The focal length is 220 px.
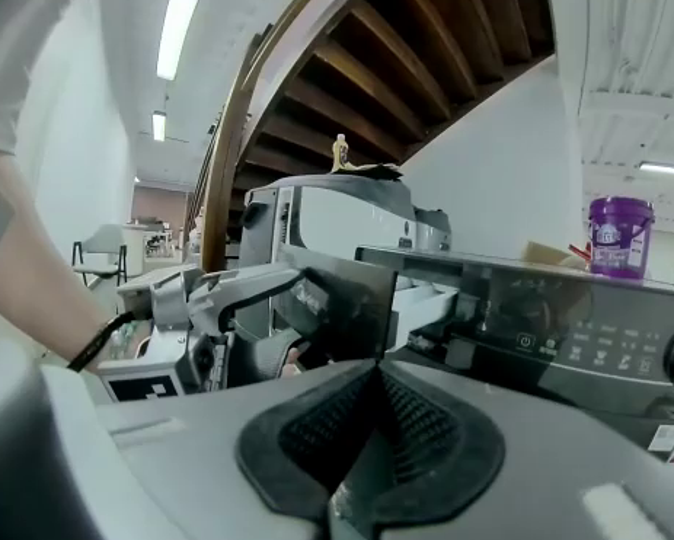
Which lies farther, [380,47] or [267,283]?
[380,47]

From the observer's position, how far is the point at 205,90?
81.09 inches

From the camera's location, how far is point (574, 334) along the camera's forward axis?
134 millimetres

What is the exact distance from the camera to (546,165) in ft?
3.152

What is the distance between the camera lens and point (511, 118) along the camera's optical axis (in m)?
1.059

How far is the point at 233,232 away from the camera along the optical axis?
1902mm

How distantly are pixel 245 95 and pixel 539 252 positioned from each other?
2138 millimetres

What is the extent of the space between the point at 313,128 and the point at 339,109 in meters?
0.252

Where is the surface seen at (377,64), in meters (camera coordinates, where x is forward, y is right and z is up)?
(0.976, 0.187, 1.215)

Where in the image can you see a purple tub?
(619, 236)

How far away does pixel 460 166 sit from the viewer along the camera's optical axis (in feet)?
4.584

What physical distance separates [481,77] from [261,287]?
6.679ft

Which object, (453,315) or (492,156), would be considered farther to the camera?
(492,156)

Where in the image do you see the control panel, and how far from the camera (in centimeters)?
(578, 322), 13.2 centimeters

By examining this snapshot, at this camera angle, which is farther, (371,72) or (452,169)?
(452,169)

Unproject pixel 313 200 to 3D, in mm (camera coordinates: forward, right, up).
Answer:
(662, -75, 213)

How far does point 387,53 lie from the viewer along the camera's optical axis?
86.2cm

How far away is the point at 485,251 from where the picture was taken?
133.5cm

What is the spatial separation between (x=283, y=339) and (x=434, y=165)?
1827mm
